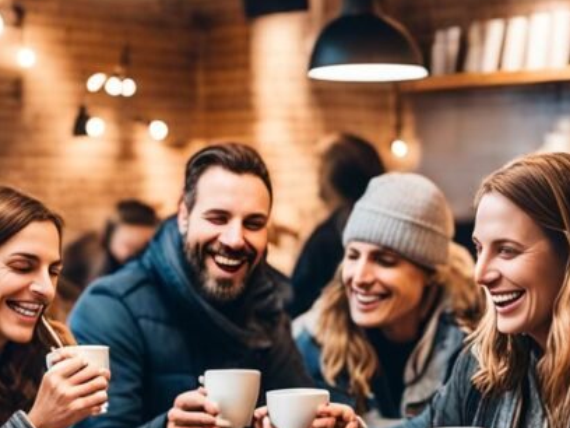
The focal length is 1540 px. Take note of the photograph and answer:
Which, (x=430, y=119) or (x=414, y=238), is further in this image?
(x=430, y=119)

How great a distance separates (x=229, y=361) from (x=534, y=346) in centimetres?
97

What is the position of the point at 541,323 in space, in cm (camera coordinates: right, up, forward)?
(49, -21, 298)

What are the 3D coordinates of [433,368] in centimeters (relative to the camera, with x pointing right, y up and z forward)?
(42, -44, 436)

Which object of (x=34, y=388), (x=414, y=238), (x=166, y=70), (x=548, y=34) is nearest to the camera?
(x=34, y=388)

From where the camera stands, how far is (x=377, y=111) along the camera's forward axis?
333 inches

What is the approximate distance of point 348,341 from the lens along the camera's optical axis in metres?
4.49

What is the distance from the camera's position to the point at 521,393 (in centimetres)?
303

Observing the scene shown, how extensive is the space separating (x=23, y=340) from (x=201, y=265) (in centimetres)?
51

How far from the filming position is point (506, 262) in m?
2.98

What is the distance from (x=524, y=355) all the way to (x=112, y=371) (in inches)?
41.8

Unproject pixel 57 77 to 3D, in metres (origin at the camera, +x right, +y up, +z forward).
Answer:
(-1.28, 0.77, 8.73)

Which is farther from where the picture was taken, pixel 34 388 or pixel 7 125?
pixel 7 125

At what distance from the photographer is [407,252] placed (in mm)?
4335

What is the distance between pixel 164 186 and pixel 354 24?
353 cm

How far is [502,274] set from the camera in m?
2.97

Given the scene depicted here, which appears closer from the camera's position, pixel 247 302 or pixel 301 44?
pixel 247 302

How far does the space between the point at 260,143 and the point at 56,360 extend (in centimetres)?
577

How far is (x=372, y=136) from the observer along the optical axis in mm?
8434

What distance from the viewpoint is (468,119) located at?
8.14 meters

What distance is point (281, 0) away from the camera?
822 centimetres

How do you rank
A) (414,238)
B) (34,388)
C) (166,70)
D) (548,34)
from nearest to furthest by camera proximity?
(34,388)
(414,238)
(548,34)
(166,70)

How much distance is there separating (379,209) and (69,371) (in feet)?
5.32
